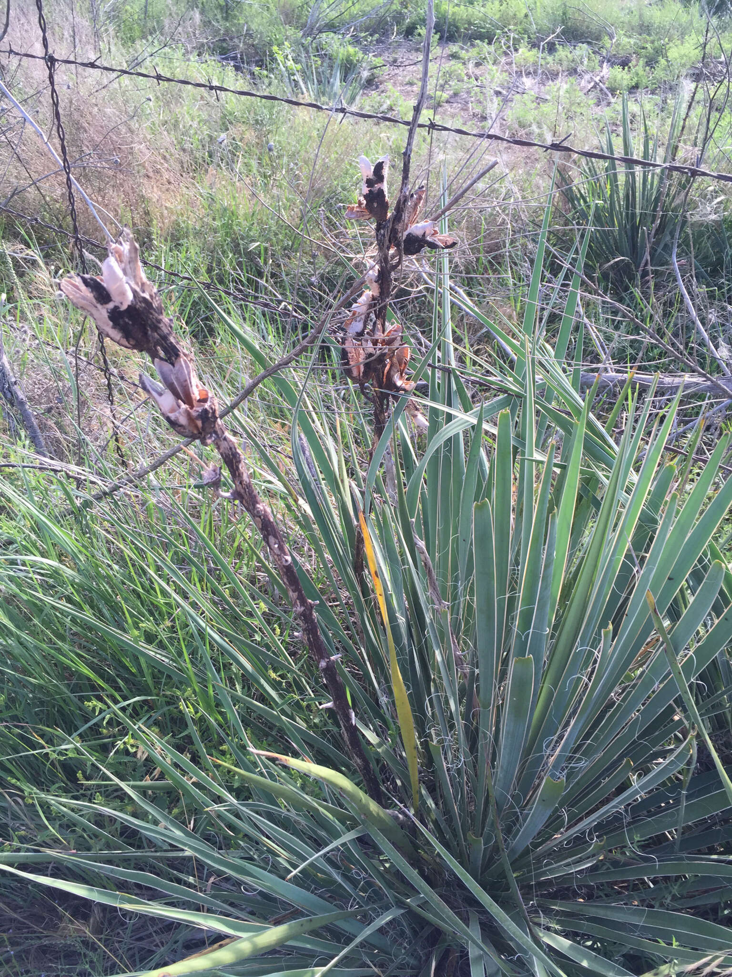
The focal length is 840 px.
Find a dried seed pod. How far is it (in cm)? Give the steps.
Location: (124, 302)
Endpoints: (102, 266), (171, 362)
Span in the image = √((171 − 102)² + (362 − 266)²) = 118 px
True span ≈ 7.5 cm
Distance = focal length × true span / span in the image = 840 × 7.5 / 118 = 53.4 cm
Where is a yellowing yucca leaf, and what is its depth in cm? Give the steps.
Location: (393, 663)
Endpoints: (361, 514), (417, 804)
Span in the image = √((417 − 361)² + (804 − 514)²) = 295 px
True span ≈ 22.6 cm
Distance = focal length × true span / span in the image = 840 × 22.6 / 295 = 64.4 cm
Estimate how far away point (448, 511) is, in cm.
87.9
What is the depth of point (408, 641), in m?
0.838
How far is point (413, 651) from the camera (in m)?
0.825
